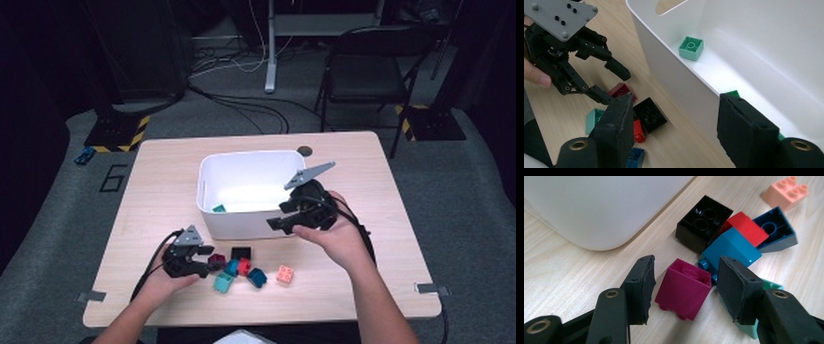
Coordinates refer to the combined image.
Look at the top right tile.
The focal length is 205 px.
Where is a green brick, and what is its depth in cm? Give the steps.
Pixel: (690, 48)
Edge pixels: (680, 46), (702, 51)
Size in the image = √((702 − 680)² + (51 − 46)²) = 23 px
Physical size ≈ 3.7 cm
Distance from the camera = focal length × physical size / size in the image = 205 × 3.7 / 23 = 33.0 cm
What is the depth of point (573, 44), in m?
0.272
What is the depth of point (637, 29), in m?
0.239
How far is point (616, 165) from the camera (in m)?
0.074
